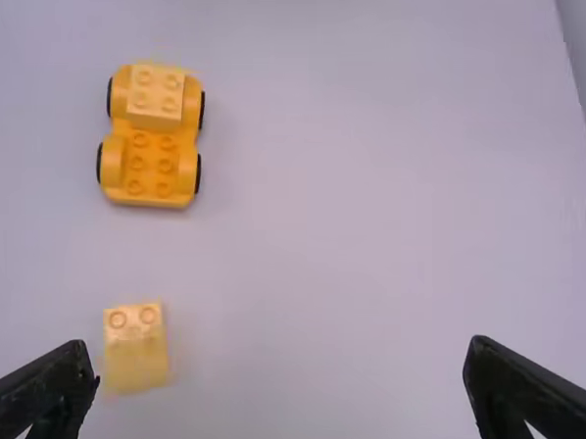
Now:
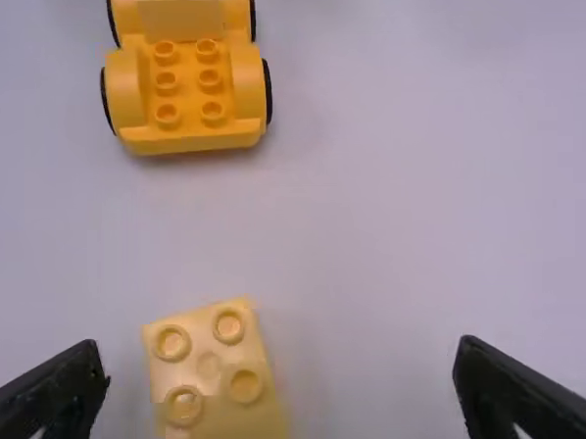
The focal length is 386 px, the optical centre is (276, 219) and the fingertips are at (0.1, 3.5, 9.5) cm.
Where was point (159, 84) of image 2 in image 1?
[133, 164]
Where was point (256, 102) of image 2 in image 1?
[189, 185]
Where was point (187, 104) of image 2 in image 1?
[148, 181]
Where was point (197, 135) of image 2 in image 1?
[150, 200]
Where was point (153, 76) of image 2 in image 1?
[130, 158]
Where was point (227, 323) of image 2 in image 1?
[147, 313]
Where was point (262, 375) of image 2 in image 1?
[160, 341]
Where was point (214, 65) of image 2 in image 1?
[169, 153]
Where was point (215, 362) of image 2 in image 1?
[137, 331]
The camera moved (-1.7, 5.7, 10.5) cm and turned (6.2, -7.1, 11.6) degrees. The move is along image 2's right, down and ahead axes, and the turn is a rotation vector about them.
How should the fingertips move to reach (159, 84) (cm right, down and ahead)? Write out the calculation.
Same point in image 1: (133, 164)
Lens distortion: small
Without the rotation = (133, 164) rotated by (-6.2, 7.1, -11.6) degrees = (182, 231)
Disparity in y = 231 - 84 = 147 px
Pixels from centre = 231 - 219 = 12 px
Depth = (focal length · move down - pixels from centre · move ahead) / disparity = (386 · 5.7 - 12 · 10.5) / 147 = (2200.2 - 126) / 147 = 2074.2 / 147 = 14.1 cm
Right of the camera = (x - centre x) · depth / focal length = (159 - 276) · 14.1 / 386 = -4.3 cm
Down from the camera = (y - centre y) · depth / focal length = (84 - 219) · 14.1 / 386 = -4.9 cm
From the fingertips = (right, down, depth) - fingertips = (-4.3, -4.9, 14.1) - (0.1, 3.5, 9.5) = (-4.4, -8.4, 4.6) cm
Between the fingers? no
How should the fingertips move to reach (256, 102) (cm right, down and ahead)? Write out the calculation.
Same point in image 1: (189, 185)
Lens distortion: small
Without the rotation = (189, 185) rotated by (-6.2, 7.1, -11.6) degrees = (237, 240)
Disparity in y = 240 - 102 = 138 px
Pixels from centre = 240 - 219 = 21 px
Depth = (focal length · move down - pixels from centre · move ahead) / disparity = (386 · 5.7 - 21 · 10.5) / 138 = (2200.2 - 220.5) / 138 = 1979.7 / 138 = 14.3 cm
Right of the camera = (x - centre x) · depth / focal length = (256 - 276) · 14.3 / 386 = -0.7 cm
Down from the camera = (y - centre y) · depth / focal length = (102 - 219) · 14.3 / 386 = -4.3 cm
From the fingertips = (right, down, depth) - fingertips = (-0.7, -4.3, 14.3) - (0.1, 3.5, 9.5) = (-0.8, -7.8, 4.8) cm
Between the fingers? no
